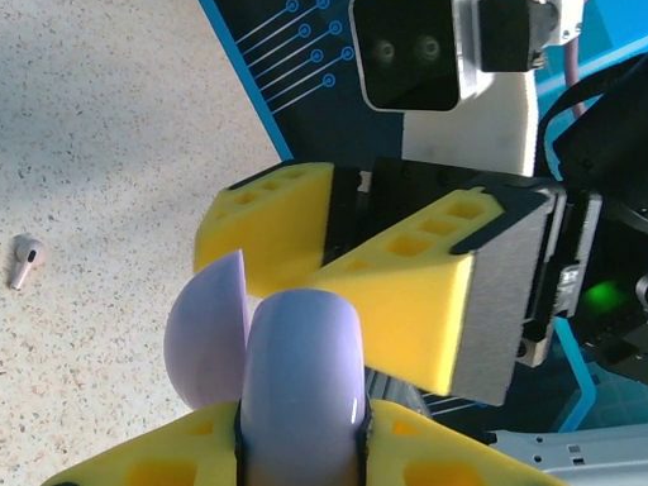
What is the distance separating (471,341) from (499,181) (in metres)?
0.054

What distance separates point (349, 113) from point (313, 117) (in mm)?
53

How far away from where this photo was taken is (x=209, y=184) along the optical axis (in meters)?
0.485

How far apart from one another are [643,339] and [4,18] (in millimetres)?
435

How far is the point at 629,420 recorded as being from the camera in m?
0.724

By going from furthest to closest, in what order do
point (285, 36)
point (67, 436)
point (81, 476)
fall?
1. point (285, 36)
2. point (67, 436)
3. point (81, 476)

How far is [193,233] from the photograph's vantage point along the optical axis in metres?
0.432

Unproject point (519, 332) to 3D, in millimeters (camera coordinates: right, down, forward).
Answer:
(53, 24, 136)

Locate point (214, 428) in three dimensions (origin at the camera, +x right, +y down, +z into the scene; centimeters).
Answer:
(-1.7, 2.9, 7.6)

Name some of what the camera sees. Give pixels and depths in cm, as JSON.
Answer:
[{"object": "glossy lilac case", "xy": [298, 417], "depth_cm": 7.1}]

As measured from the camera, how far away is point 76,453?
0.859ft

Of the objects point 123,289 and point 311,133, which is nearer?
point 123,289

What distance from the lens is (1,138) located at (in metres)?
0.294

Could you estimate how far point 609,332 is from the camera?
0.781 ft

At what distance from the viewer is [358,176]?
0.625 feet

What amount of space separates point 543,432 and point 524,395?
0.066 meters

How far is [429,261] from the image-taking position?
112mm

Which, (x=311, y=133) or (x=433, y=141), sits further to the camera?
(x=311, y=133)
